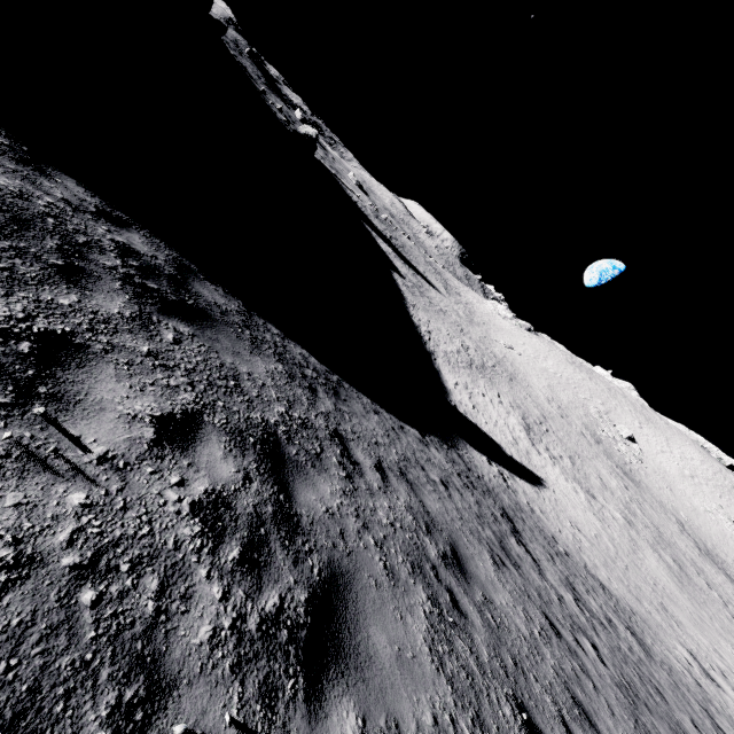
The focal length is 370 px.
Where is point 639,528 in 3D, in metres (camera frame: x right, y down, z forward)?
(21.81, 12.90, 29.39)

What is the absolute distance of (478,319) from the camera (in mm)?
70500

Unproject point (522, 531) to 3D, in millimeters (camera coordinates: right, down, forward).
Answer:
(5703, 6040, 13469)

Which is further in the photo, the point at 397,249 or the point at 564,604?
the point at 397,249

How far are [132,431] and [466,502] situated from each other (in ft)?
31.7

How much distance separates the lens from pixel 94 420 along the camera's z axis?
253cm

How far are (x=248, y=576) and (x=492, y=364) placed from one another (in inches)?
1863

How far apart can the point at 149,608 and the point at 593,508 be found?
1276 inches

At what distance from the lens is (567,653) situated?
6.59 m

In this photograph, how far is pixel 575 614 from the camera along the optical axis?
9.48m

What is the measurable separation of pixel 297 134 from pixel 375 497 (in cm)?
8202

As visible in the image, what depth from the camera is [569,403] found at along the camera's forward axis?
2186 inches

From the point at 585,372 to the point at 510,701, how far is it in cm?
7757

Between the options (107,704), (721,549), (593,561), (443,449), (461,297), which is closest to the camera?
(107,704)

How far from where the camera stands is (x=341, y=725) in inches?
87.0

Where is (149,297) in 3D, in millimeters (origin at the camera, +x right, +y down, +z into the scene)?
(-2674, -854, 4516)

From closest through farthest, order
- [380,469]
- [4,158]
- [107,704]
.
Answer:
[107,704] → [4,158] → [380,469]

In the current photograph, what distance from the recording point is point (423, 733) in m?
2.66

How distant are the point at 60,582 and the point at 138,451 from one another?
1011 mm

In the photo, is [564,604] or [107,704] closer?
[107,704]

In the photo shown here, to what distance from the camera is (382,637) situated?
3119 mm

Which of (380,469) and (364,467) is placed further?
(380,469)

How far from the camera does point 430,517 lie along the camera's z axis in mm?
6781
